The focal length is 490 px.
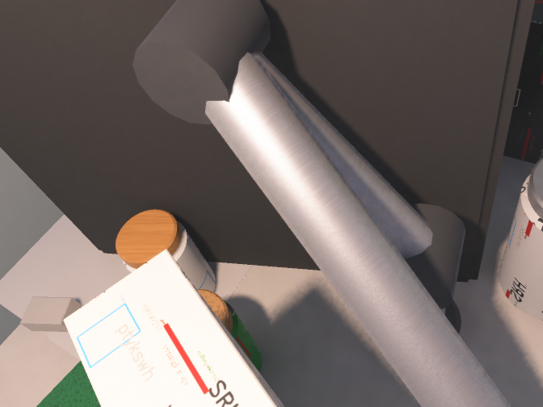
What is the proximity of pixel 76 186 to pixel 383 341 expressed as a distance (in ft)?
1.159

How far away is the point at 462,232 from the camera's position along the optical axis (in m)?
0.343

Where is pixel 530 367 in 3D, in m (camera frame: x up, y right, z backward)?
(-0.142, 0.223, -0.409)

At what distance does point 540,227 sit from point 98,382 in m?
0.306

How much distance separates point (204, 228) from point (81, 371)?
180mm

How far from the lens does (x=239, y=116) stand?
0.244 meters

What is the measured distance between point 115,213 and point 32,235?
499mm

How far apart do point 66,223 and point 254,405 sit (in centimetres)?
52.9

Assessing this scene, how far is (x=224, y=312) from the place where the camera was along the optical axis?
1.288ft

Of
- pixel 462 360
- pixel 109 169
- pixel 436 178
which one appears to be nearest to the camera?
pixel 462 360

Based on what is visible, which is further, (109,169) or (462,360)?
(109,169)

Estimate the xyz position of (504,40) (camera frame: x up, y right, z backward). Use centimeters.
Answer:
(8.8, 12.7, -25.9)

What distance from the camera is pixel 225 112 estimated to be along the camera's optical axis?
0.809ft

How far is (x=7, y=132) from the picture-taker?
437 millimetres

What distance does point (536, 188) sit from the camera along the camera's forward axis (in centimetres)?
34.3

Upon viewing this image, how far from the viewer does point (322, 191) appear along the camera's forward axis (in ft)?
0.802

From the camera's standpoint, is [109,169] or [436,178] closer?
[436,178]

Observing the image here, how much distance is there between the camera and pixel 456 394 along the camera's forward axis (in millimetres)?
247

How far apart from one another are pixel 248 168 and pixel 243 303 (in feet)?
0.939

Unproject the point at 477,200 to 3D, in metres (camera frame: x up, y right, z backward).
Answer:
(0.002, 0.159, -0.369)

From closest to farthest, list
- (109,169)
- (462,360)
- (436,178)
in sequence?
(462,360)
(436,178)
(109,169)

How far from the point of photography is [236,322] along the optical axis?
40.6 centimetres
